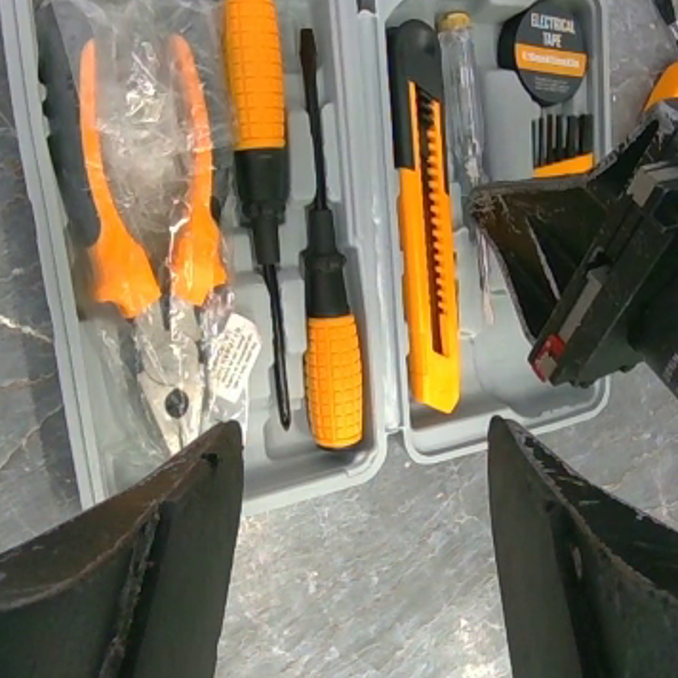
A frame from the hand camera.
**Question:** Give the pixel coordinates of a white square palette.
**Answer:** not in view

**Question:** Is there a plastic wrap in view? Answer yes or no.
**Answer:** yes

